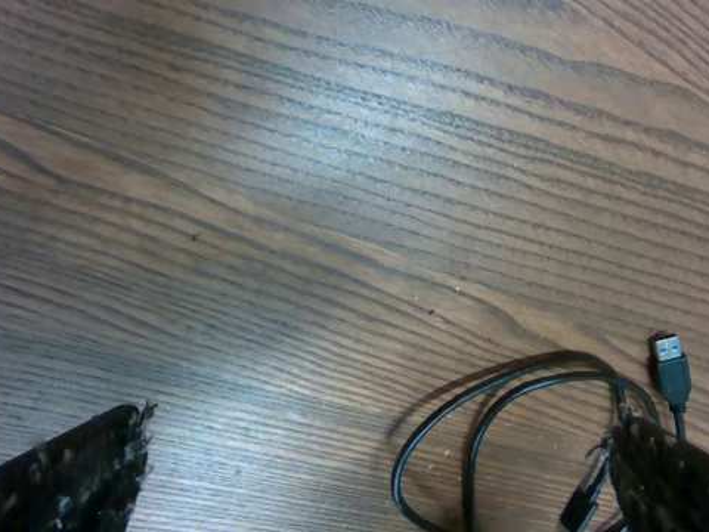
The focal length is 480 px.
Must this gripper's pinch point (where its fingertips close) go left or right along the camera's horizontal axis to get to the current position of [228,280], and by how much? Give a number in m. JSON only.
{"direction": "left", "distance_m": 0.054}

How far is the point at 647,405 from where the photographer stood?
257mm

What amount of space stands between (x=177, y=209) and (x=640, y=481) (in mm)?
160

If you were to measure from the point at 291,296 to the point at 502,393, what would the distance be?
0.118m

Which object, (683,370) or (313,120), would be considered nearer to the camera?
(313,120)

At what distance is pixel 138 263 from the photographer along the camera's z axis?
180 millimetres

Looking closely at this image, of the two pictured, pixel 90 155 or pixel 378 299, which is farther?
pixel 378 299

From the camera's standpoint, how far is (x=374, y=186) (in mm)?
190

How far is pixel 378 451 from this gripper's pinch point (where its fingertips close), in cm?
14.4

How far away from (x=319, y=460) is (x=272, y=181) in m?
0.128

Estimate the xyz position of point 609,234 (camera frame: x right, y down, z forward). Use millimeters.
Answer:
(122, -15, 221)

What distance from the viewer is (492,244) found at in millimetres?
209

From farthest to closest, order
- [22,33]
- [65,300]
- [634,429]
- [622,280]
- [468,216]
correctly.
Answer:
[622,280] → [468,216] → [65,300] → [22,33] → [634,429]

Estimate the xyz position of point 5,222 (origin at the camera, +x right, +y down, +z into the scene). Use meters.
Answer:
(-0.117, -0.015, 0.167)

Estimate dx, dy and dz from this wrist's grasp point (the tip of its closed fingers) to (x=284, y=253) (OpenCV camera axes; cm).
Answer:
(-3.2, -3.9, 9.5)

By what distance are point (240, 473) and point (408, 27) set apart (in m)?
0.197

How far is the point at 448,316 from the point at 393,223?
5.1 cm

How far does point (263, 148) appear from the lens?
0.582 ft

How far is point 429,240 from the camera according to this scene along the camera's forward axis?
202 millimetres

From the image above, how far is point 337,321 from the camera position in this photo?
0.203m

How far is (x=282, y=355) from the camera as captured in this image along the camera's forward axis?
203 mm

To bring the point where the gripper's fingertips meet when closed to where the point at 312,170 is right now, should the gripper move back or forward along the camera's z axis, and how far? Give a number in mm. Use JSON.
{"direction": "forward", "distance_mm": 88}

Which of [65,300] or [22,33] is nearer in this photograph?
[22,33]

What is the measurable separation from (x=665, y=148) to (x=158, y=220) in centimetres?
22.2

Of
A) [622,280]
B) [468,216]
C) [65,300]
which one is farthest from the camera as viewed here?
[622,280]

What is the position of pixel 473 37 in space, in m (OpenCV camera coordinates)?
(0.046, -0.088, 0.182)

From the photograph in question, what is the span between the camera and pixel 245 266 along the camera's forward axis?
189 millimetres
